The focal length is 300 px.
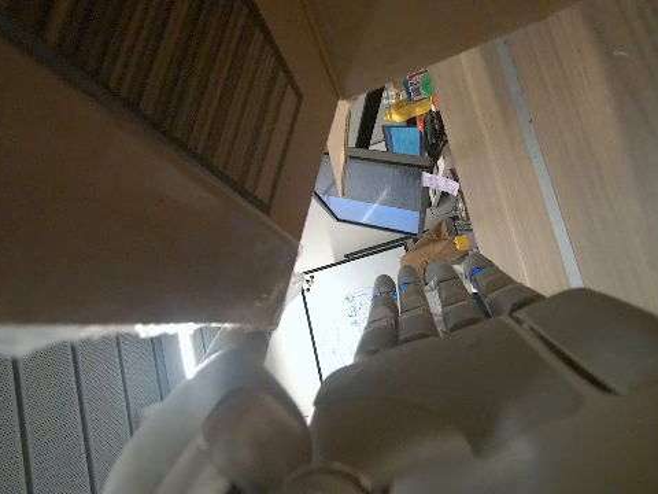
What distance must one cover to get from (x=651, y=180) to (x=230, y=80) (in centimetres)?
19.0

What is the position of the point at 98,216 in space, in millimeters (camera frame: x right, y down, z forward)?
(-42, -5, 58)

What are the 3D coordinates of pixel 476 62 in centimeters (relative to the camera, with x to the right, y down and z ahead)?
(15.5, -17.7, 32.0)

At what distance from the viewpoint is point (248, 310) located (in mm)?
111

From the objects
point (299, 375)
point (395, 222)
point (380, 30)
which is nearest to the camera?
point (380, 30)

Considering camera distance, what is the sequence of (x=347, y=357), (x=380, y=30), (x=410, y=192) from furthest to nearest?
(x=347, y=357) → (x=410, y=192) → (x=380, y=30)

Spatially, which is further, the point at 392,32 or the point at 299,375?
the point at 299,375

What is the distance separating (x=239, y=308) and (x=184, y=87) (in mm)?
63

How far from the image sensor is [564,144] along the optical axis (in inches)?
7.97

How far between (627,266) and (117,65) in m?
0.242

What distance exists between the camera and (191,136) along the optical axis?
0.073 meters

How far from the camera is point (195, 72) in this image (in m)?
0.071

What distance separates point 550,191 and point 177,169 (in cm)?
26.6

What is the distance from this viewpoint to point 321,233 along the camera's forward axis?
2301 millimetres

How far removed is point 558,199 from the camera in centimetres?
22.5

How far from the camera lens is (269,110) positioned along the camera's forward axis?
0.100 metres

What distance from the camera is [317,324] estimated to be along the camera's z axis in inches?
82.26

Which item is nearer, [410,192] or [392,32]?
[392,32]

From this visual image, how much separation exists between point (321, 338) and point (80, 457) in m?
1.282

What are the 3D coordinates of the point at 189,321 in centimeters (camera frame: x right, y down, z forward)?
(-3.9, 1.9, 8.6)

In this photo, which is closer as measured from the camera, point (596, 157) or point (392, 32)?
point (392, 32)

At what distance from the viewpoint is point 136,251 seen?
6.6cm

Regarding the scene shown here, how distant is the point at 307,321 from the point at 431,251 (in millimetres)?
1085
